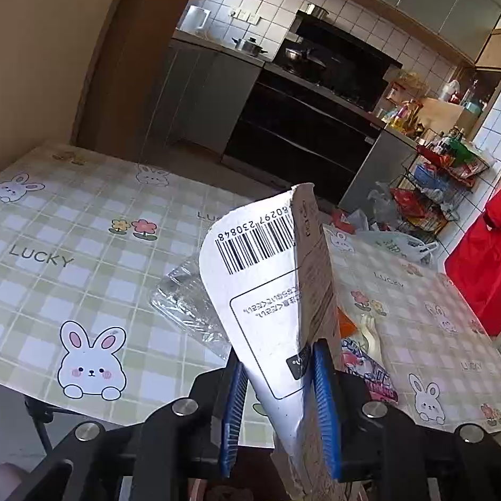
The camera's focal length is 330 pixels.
In this photo, the way the barcode at (252,246) must go, left or right, to reach the red apron at (499,265) is right.
Along the camera's depth axis, the barcode at (252,246) relative to the red apron at (499,265) is closer.
